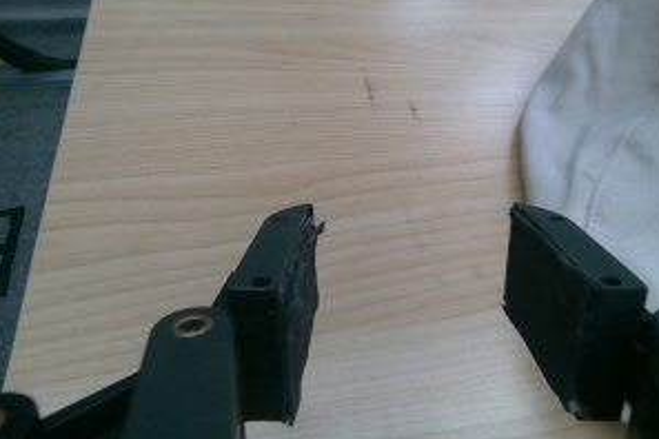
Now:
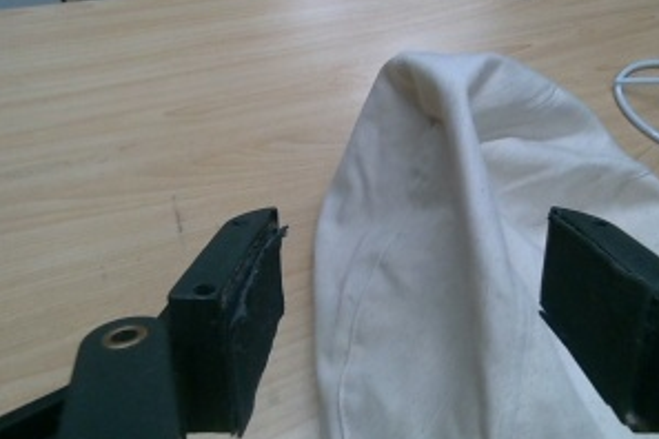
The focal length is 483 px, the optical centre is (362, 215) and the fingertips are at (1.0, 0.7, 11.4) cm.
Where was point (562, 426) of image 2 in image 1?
out of view
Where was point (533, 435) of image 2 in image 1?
out of view
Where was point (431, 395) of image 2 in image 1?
out of view
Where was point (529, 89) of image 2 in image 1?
out of view
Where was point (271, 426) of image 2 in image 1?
[473, 299]
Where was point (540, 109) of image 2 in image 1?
out of view
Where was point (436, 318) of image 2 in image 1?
out of view
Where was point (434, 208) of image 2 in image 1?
out of view
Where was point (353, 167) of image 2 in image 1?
[580, 54]
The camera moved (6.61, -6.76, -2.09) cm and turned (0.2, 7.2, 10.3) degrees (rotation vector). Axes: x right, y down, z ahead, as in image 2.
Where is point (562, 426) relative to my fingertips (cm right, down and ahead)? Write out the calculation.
Match in image 1: out of view, so can't triangulate
Depth by eye ≈ 16.1 cm
Right of the camera = (x − centre x) × depth ÷ focal length = (562 − 362) × 16.1 ÷ 483 = 6.7 cm
Down from the camera = (y − centre y) × depth ÷ focal length = (426 − 215) × 16.1 ÷ 483 = 7.0 cm
Offset = (right, down, depth) − fingertips = (6.7, 7.0, 16.1) − (1.0, 0.7, 11.4) = (5.7, 6.3, 4.7) cm
If I closed now, would that point be between the fingertips? no
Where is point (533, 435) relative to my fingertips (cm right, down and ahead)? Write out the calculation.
Match in image 1: out of view, so can't triangulate
Depth by eye ≈ 15.8 cm
Right of the camera = (x − centre x) × depth ÷ focal length = (533 − 362) × 15.8 ÷ 483 = 5.6 cm
Down from the camera = (y − centre y) × depth ÷ focal length = (435 − 215) × 15.8 ÷ 483 = 7.2 cm
Offset = (right, down, depth) − fingertips = (5.6, 7.2, 15.8) − (1.0, 0.7, 11.4) = (4.6, 6.5, 4.4) cm
If I closed now, would that point be between the fingertips? no
